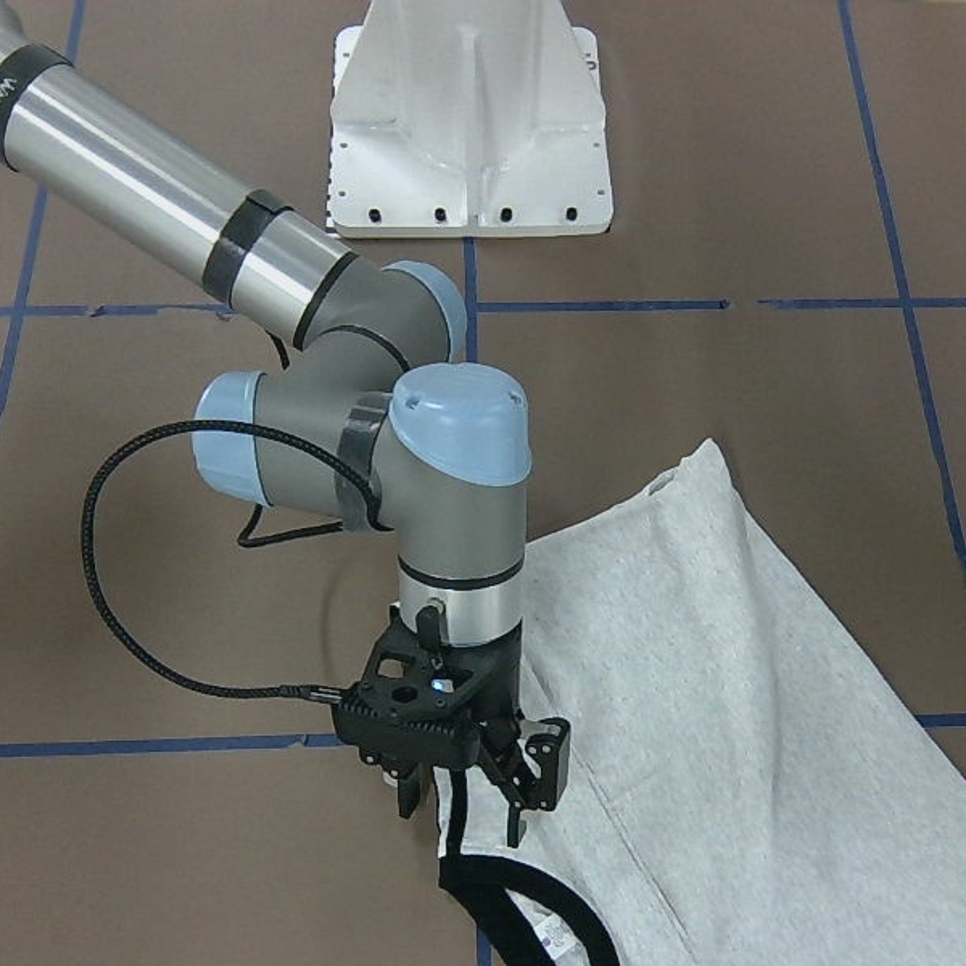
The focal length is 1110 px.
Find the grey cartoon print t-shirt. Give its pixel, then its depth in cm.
(799, 945), 77.0 cm
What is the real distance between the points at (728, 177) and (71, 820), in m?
0.812
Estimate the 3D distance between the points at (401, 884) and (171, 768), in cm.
19.1
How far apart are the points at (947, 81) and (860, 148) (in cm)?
13.4
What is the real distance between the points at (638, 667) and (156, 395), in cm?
46.9
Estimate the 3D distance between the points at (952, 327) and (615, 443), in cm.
33.9
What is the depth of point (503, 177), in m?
1.041
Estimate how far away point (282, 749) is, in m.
0.820
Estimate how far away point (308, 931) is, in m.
0.773
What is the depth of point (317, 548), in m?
0.891
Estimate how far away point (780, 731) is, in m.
0.836
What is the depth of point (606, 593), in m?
0.877
